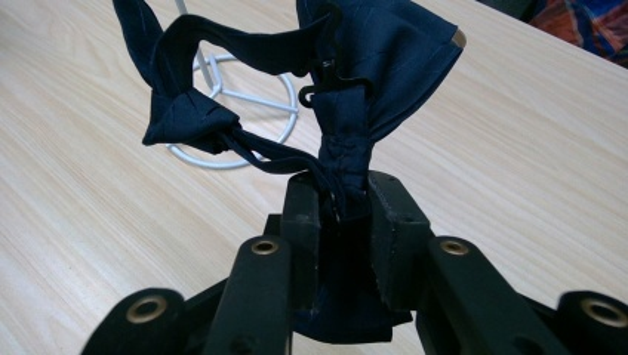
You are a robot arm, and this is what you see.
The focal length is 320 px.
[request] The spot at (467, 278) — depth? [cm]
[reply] approximately 6.1 cm
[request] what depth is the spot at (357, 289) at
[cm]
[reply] approximately 9.0 cm
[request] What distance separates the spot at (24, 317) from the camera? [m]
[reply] approximately 0.238 m
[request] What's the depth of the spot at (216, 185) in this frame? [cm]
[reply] approximately 28.7 cm
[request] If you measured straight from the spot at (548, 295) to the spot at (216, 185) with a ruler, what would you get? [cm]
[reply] approximately 28.8 cm
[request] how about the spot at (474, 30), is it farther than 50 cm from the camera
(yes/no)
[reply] no
